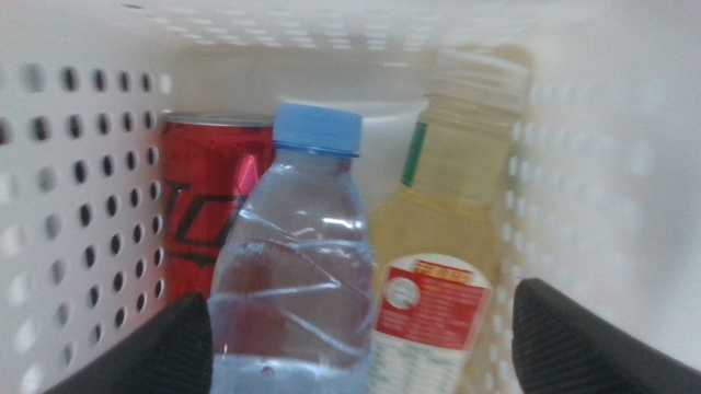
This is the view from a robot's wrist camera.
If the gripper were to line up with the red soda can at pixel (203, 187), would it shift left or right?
left
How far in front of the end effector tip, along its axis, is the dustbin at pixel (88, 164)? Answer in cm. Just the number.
8.7
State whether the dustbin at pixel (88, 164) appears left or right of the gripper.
left
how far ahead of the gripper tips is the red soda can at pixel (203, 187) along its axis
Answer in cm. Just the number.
11.6
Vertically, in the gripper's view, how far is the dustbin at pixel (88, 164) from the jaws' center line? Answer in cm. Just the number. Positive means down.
-1.4
